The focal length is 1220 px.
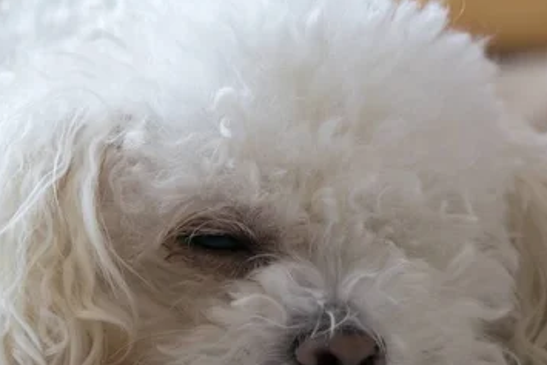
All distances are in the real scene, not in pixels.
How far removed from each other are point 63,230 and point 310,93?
26 cm

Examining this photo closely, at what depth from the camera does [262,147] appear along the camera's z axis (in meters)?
1.12

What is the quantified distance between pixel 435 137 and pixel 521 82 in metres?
2.07

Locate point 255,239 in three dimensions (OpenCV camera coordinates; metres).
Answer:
(-0.02, 0.05, 1.15)

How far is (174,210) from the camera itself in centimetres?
114

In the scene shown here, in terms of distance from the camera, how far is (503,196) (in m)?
1.31

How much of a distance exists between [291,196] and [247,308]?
4.4 inches

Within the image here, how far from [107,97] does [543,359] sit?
0.53m

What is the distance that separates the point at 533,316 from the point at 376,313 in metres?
0.31

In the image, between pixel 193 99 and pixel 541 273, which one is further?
pixel 541 273

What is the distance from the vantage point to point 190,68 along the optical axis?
1.16 m

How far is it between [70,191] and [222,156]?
148mm

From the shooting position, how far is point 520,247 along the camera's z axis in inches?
53.6

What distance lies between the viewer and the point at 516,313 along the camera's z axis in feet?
4.38

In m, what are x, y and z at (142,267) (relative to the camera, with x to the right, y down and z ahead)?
(-0.12, 0.08, 1.16)

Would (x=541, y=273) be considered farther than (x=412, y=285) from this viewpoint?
Yes

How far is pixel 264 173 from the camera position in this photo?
44.2 inches

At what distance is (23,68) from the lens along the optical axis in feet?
4.10

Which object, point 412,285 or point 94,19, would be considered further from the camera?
point 94,19

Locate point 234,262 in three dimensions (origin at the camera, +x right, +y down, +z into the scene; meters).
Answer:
(-0.04, 0.08, 1.16)

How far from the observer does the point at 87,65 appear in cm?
123
